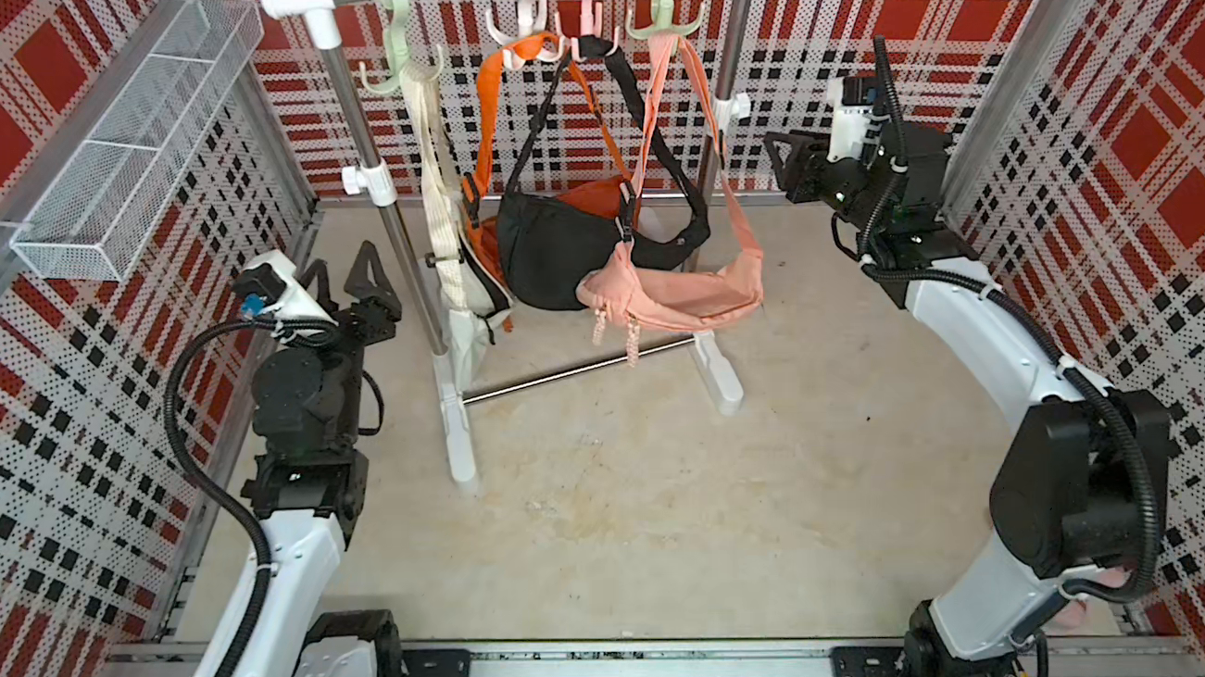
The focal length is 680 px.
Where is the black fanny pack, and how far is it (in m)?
(547, 250), 0.834 m
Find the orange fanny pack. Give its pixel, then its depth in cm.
(484, 227), 83.4 cm
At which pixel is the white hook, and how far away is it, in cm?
(532, 13), 64.6 cm
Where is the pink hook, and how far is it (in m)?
(592, 23), 0.650 m
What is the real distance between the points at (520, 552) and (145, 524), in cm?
46.5
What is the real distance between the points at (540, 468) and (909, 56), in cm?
83.4
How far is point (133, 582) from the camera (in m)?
0.819
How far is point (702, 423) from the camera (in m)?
0.955
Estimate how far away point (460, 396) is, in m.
0.942
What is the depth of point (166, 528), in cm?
88.6
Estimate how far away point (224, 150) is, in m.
1.035
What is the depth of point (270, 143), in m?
1.125
